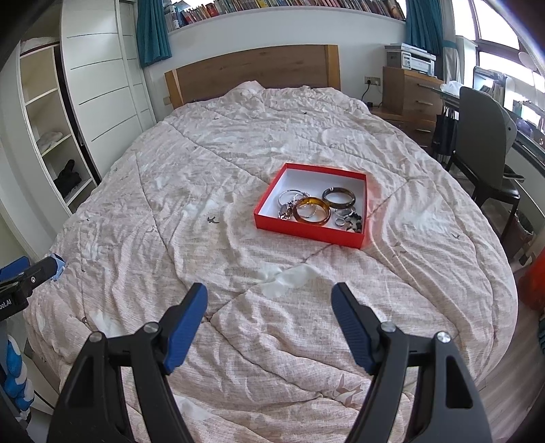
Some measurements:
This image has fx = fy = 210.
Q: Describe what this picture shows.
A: Black and blue gripper fingers reach over a large bed with a wrinkled pale cover, on which sits a red-edged box holding ring-shaped items, with shelves, curtains and a desk chair around the room.
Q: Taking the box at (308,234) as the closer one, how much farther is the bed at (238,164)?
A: 0.246 meters
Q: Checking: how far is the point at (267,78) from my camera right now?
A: 1.459 meters
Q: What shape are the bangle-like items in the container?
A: Round, like rings
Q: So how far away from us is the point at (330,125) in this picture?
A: 0.845 meters
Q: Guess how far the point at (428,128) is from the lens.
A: 1.296 meters
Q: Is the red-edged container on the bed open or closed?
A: Open
